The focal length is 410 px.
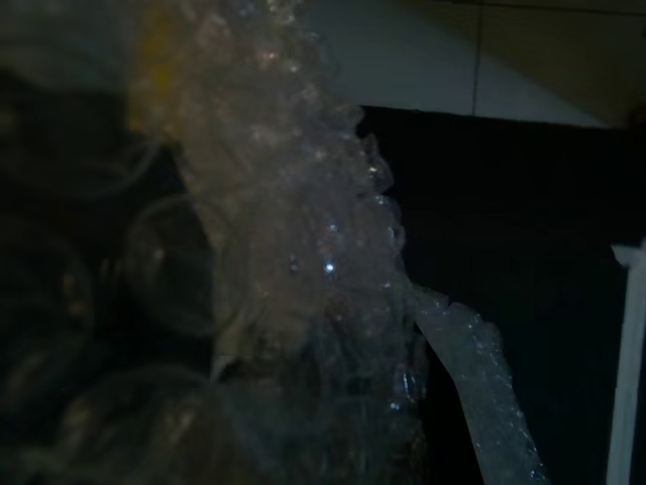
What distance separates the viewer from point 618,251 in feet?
1.90

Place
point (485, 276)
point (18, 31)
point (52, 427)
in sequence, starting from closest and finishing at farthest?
1. point (52, 427)
2. point (18, 31)
3. point (485, 276)

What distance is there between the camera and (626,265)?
0.58 meters

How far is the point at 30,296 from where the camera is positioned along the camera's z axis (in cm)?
10.4

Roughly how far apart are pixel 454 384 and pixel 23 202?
11.4cm

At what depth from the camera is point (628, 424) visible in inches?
23.94

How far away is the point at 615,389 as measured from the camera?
1.891 feet

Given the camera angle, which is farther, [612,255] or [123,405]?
[612,255]

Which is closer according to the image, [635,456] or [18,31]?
[18,31]

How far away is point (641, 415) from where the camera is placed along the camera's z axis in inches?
23.86

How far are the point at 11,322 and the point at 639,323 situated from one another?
0.73 metres

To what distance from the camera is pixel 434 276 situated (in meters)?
0.58

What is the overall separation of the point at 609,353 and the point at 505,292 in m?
0.18

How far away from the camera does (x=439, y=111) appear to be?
59.7 centimetres

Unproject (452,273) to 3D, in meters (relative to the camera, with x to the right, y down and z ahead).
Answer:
(0.184, 0.054, 0.574)

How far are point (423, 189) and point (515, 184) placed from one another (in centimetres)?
13.3

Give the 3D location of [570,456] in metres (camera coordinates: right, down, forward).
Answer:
(0.359, 0.321, 0.582)

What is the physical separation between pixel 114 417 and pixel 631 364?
73.9 centimetres

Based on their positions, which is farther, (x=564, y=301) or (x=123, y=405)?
(x=564, y=301)

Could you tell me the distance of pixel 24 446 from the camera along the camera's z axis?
7.2 centimetres

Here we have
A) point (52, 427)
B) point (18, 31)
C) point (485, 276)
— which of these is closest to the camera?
point (52, 427)

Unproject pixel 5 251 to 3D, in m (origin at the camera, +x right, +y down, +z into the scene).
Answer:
(-0.082, 0.004, 0.104)

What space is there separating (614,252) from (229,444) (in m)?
0.66
